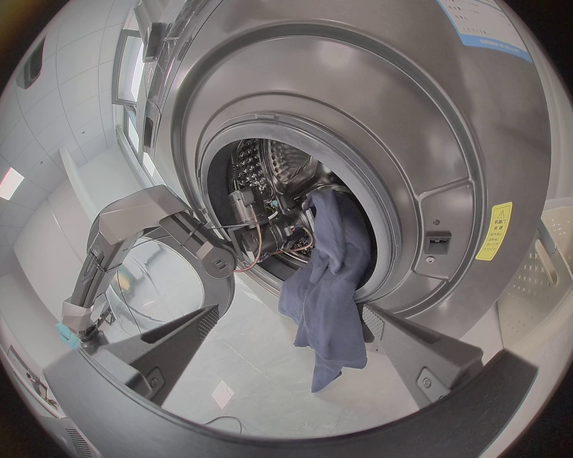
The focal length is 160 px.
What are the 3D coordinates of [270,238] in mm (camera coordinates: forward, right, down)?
(235, -26, 15)

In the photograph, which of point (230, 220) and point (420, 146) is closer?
point (420, 146)

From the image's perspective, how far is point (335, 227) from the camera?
196 millimetres

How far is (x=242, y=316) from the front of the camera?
70.0 cm

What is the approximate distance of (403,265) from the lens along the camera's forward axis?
0.131 metres

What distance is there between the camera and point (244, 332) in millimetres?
610

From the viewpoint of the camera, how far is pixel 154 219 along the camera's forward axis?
0.590 feet

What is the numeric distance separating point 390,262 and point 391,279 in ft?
0.106

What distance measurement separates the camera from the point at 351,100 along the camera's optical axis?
0.075 metres

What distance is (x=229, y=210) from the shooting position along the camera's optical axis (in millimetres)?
311

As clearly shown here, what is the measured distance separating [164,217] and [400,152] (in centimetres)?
27.5

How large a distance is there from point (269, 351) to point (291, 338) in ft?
0.339

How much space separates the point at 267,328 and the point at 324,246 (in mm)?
575

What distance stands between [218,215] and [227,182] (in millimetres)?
66

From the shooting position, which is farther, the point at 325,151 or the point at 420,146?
the point at 325,151

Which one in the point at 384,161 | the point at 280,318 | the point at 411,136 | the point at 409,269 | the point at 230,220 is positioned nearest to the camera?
the point at 411,136

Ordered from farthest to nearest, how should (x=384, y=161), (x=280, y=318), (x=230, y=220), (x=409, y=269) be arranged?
(x=280, y=318) → (x=230, y=220) → (x=409, y=269) → (x=384, y=161)

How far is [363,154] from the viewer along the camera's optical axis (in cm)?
9.5

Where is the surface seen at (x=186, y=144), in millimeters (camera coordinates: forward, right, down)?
(193, -154, -128)

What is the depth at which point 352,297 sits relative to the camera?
21.4 centimetres

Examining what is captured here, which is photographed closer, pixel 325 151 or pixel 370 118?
pixel 370 118

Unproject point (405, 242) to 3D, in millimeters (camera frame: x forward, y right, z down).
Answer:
(116, 104, 13)

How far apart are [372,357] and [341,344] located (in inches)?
11.22
